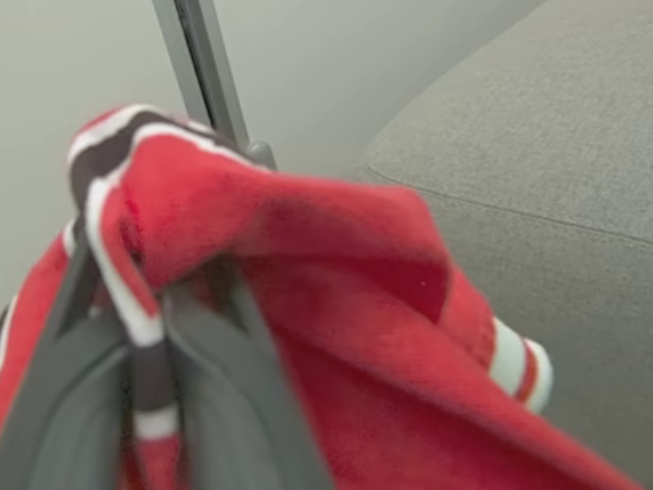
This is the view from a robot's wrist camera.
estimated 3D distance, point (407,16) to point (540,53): 43.1 cm
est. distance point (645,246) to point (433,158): 16.0 cm
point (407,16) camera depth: 105.2 cm
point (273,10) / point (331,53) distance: 11.5 cm
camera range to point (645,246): 47.2 cm
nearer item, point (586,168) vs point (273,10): Point (586,168)
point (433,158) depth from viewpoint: 58.3 cm
